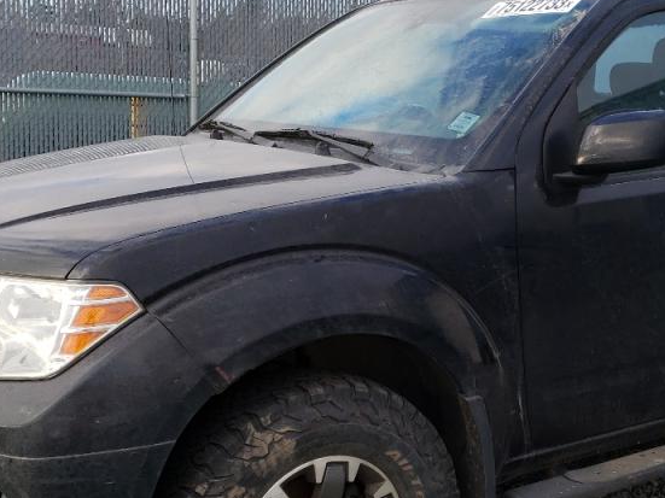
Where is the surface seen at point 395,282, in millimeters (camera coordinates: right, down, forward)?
(160, 86, 2865)

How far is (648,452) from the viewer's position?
348cm

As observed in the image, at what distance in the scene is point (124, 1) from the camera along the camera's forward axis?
10.7m

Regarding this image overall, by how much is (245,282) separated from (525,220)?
0.85 metres

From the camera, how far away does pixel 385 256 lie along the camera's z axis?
2899 millimetres

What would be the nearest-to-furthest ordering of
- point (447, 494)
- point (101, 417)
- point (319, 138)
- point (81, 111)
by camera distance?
point (101, 417)
point (447, 494)
point (319, 138)
point (81, 111)

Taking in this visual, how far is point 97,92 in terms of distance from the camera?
409 inches

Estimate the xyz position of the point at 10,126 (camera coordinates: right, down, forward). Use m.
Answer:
(-2.64, -1.01, 10.00)

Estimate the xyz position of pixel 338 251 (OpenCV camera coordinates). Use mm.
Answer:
(18, 7, 2842)

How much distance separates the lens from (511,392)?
3112mm

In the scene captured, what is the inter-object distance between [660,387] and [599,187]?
0.69 m

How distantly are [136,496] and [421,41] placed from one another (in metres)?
1.88

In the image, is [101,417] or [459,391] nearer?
[101,417]

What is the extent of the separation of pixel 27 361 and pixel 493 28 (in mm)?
1816

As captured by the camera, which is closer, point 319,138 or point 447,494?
point 447,494

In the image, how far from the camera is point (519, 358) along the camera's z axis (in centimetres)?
312

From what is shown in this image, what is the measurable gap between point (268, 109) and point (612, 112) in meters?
1.24

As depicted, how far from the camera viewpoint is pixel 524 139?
315cm

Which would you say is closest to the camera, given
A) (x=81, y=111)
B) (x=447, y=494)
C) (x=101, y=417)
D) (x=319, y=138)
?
(x=101, y=417)

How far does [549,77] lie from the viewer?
3.24 m

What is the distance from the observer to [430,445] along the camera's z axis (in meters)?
2.95

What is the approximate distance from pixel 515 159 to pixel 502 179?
8cm

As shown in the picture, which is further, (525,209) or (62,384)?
(525,209)
